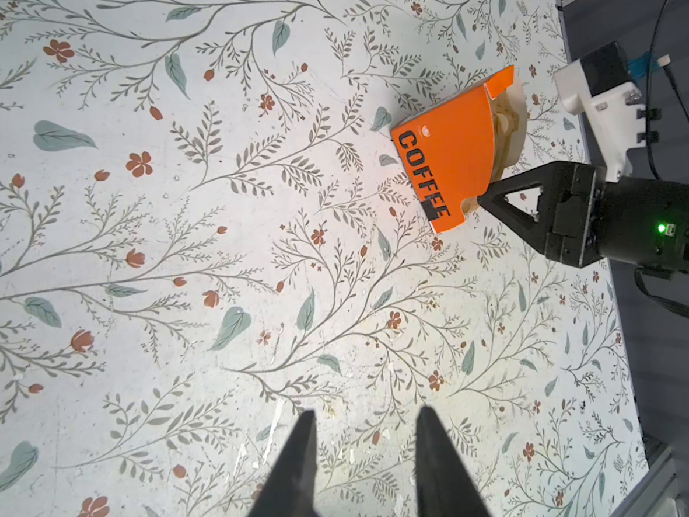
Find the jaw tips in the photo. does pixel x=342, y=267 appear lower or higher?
Higher.
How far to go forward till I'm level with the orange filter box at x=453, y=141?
~10.7 in.
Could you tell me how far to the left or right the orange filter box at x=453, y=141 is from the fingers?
3.2 in to the right.
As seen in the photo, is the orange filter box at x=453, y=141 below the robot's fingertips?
No.
